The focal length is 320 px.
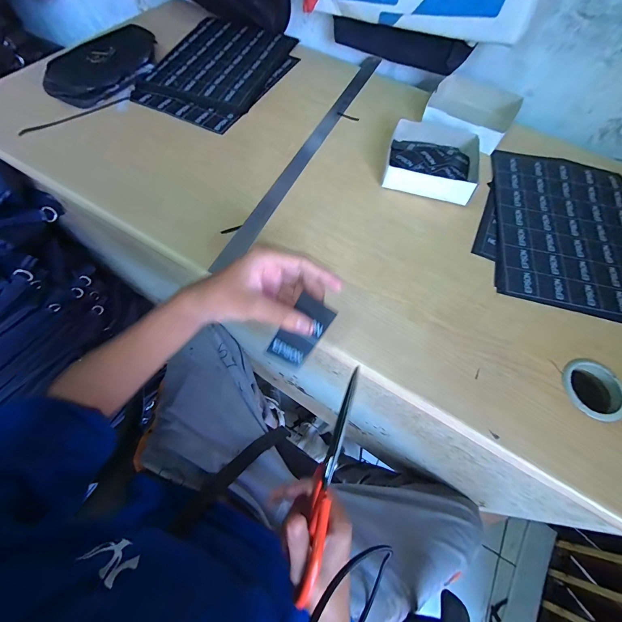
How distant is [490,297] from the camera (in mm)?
408

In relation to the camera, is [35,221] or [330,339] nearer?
[330,339]

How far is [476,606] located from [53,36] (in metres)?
2.071

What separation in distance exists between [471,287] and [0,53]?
1144mm

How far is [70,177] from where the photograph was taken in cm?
52.7

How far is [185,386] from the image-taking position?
57.2cm

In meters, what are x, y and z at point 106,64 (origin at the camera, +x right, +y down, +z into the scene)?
(-0.367, -0.442, 0.569)

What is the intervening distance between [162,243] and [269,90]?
13.92 inches

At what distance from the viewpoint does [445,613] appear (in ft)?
1.381

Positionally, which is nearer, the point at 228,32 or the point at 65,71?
the point at 65,71

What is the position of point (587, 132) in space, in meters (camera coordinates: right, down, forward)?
(0.536, -0.345, 0.613)

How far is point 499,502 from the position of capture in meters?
0.540

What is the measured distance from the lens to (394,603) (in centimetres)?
45.4

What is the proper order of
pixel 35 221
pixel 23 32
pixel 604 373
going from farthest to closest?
pixel 23 32 > pixel 35 221 > pixel 604 373

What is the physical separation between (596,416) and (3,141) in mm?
912

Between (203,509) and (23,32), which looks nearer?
(203,509)

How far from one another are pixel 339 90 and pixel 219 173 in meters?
0.288

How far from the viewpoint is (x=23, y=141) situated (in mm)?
518

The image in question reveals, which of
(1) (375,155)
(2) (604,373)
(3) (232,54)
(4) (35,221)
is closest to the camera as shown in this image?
(2) (604,373)

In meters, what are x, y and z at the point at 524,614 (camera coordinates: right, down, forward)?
(0.545, 0.775, 0.810)

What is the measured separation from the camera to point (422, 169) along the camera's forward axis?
1.582 feet

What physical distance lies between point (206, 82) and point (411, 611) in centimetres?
94.2

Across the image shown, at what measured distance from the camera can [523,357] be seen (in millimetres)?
366
